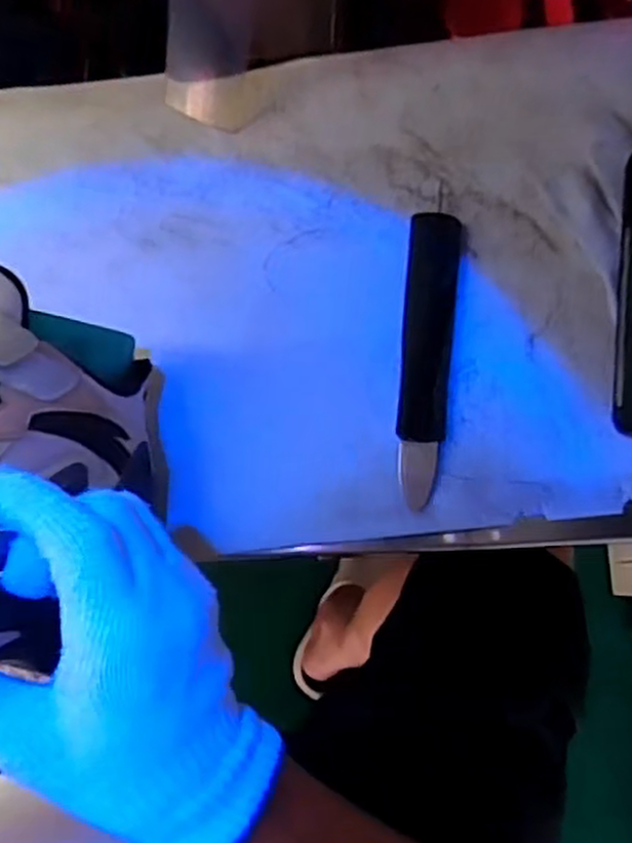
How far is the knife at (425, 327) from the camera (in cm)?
43.5
